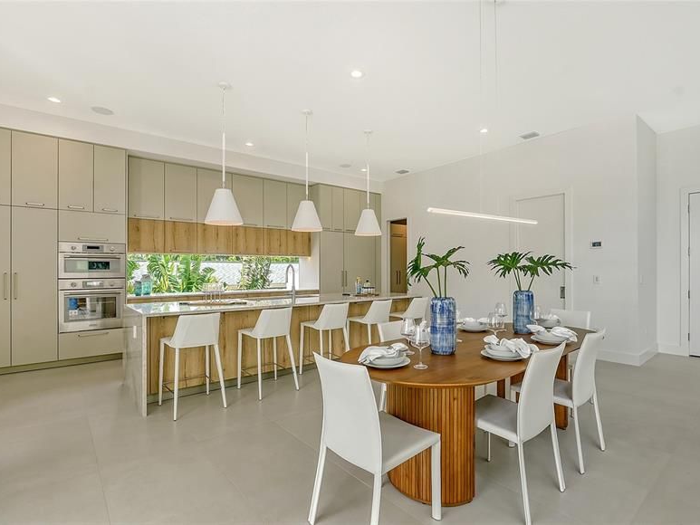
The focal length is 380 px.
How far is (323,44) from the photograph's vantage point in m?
3.10

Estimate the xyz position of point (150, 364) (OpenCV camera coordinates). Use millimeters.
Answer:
(-1826, 941, 3626)

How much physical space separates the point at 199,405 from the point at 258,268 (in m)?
3.79

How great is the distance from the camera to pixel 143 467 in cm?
244

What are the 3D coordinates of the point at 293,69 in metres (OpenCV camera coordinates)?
(-0.50, -1.77, 3.52)

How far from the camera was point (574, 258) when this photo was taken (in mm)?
4941

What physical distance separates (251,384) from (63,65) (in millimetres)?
3455

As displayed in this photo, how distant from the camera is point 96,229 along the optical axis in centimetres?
503

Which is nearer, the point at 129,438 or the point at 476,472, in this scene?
the point at 476,472

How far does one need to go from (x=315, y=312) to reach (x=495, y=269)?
305 cm

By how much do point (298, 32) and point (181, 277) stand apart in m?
4.53

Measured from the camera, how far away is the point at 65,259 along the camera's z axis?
4.85 meters

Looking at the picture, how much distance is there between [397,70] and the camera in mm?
3473

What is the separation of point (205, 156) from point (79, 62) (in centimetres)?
234

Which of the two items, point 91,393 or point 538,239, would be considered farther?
point 538,239

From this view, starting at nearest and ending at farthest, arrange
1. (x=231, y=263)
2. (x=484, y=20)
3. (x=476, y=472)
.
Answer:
(x=476, y=472) < (x=484, y=20) < (x=231, y=263)

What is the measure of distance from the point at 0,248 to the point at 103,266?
0.97 m

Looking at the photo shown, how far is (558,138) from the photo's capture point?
200 inches

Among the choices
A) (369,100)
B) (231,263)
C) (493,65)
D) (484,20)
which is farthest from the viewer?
(231,263)

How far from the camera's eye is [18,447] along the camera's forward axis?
2743 mm

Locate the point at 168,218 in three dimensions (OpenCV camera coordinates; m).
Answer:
(-2.65, -0.65, 5.77)

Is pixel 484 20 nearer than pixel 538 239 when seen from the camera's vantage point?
Yes

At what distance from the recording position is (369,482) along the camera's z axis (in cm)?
220
